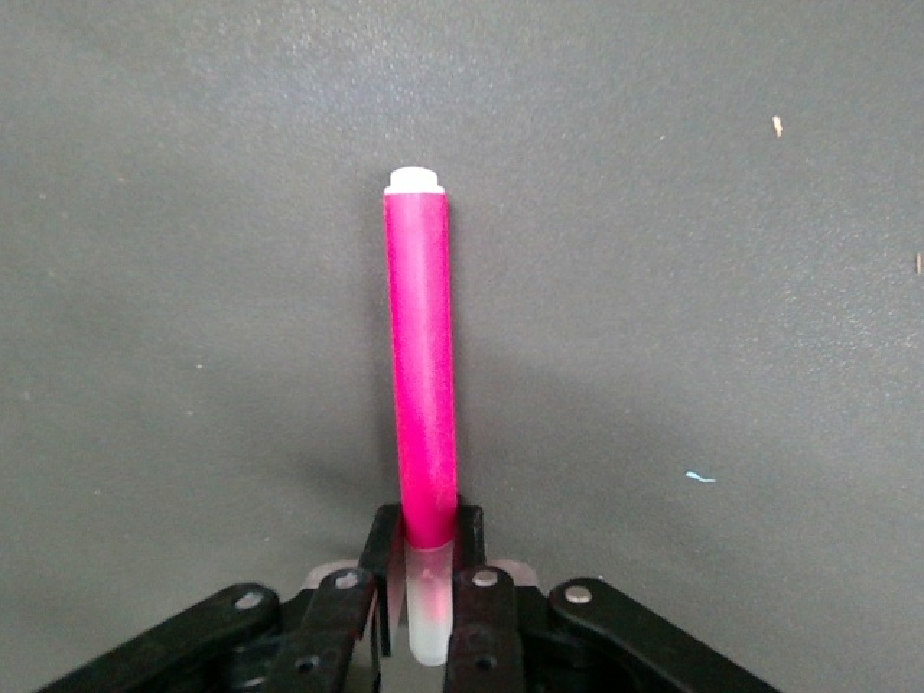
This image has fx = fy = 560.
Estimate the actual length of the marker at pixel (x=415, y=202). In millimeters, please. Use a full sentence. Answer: Based on the photo, the length of the marker at pixel (x=415, y=202) is estimated at 129 millimeters.
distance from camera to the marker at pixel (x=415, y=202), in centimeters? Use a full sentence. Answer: The camera is separated from the marker at pixel (x=415, y=202) by 12.5 centimeters.
